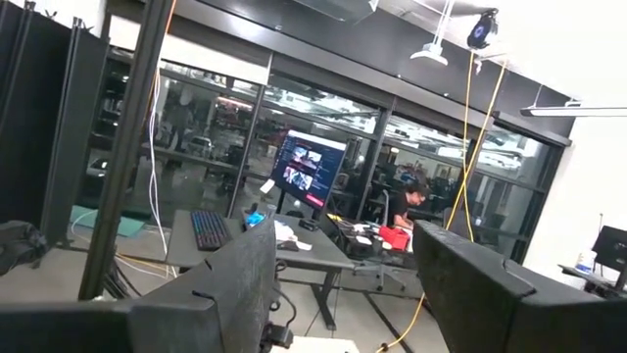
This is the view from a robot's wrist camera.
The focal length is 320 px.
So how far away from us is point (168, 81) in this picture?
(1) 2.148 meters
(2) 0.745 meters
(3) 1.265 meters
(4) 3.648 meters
(4)
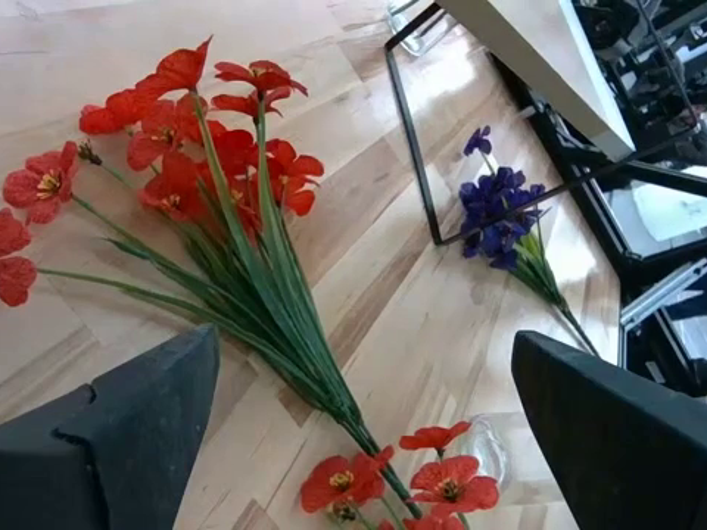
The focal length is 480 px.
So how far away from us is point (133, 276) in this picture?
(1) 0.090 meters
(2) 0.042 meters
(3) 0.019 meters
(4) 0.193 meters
(4)
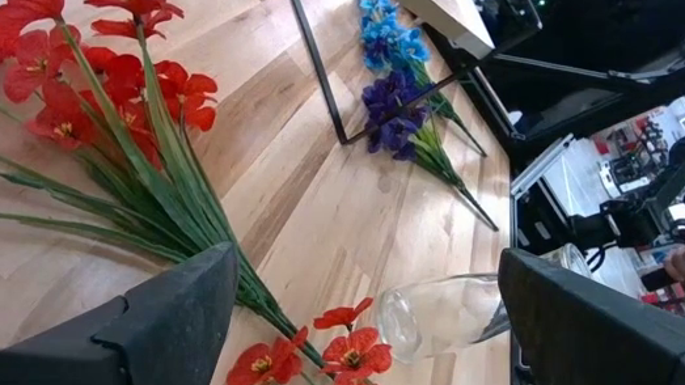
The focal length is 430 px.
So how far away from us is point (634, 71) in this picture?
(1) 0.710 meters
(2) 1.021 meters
(1)
